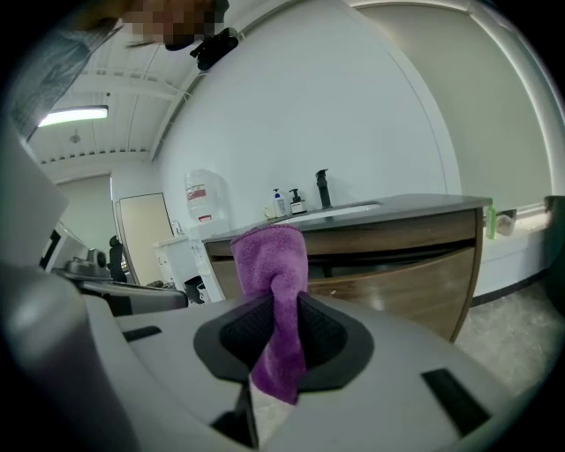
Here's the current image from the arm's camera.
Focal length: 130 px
Prompt: Please report the distance between the lens and the cloth at (278, 301). (Unit: centimetres)
Response: 9.5 cm.

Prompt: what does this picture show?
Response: a gripper is holding a purple cloth in a room with a wood-fronted sink counter behind it.

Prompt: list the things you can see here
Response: purple cloth, black gripper fingers, counter, faucet, pump bottles, ceiling light, person

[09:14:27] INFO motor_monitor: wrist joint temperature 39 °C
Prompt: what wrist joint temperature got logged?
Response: 39 °c

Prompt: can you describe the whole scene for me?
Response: it's a wide, fisheye view from a gripper with black fingers pinching a purple cloth. behind it there's a counter with a dark top, a wooden front, a black faucet and a couple of pump bottles. the walls are white, and part of a person shows at the top left with a blurred-out face.

